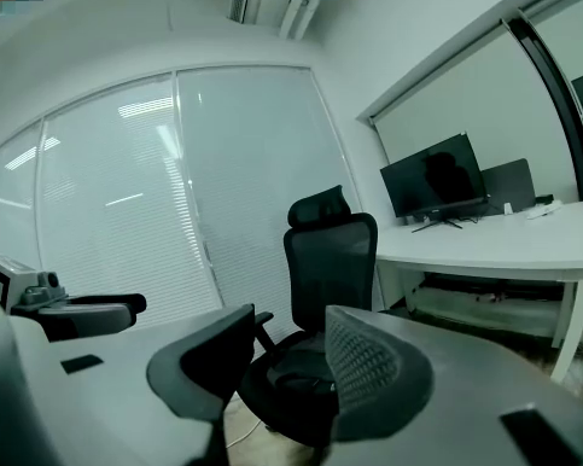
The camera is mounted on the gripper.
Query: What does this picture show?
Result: A robot gripper's view of an office with a black mesh chair, a white desk with a monitor, and large glass panels with blinds.
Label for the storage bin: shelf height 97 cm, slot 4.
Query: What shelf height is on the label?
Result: The label gives a shelf height of 97 cm.
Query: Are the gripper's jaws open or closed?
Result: Open
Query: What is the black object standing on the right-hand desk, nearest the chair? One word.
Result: Monitor
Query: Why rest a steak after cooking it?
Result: To keep it juicy
Query: What's the extra depth of point (246, 170) beyond the chair at (328, 255) in mm? Reply in plain English.
Result: The distance from the camera to point (246, 170) minus the distance to the chair at (328, 255) comes out to 260 millimetres.
